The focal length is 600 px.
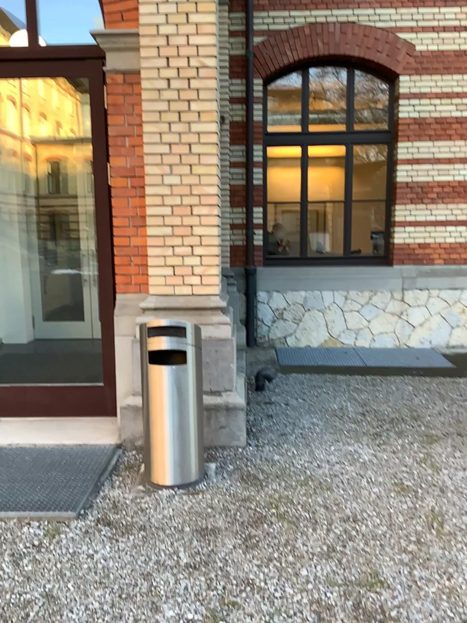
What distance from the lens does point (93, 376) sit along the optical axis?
4971 millimetres

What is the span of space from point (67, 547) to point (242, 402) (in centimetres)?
179

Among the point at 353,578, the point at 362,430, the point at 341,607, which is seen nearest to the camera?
the point at 341,607

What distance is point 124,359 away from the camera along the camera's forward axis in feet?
15.5

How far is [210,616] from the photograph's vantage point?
243cm

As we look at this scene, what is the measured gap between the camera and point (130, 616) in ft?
7.97

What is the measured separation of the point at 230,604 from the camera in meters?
2.51

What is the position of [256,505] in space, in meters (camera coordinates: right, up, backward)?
(0.13, -1.11, -3.44)

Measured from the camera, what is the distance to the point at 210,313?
14.2ft

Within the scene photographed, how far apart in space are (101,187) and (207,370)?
162 cm

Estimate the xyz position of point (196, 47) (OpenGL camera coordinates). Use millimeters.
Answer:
(-253, 1795, -4149)

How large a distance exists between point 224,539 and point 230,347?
61.6 inches

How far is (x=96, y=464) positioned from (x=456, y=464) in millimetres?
2406

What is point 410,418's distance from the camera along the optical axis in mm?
4925

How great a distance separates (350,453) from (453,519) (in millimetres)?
1062

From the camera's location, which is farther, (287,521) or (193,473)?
(193,473)

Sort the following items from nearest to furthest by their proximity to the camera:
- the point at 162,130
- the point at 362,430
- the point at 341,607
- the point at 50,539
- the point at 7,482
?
the point at 341,607
the point at 50,539
the point at 7,482
the point at 162,130
the point at 362,430

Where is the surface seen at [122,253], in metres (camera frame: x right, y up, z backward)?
(-0.86, 0.45, -4.66)

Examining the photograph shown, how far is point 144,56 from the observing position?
4.18 metres

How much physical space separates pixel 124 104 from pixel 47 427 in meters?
2.56

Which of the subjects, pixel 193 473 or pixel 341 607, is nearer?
pixel 341 607

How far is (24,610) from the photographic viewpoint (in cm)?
249
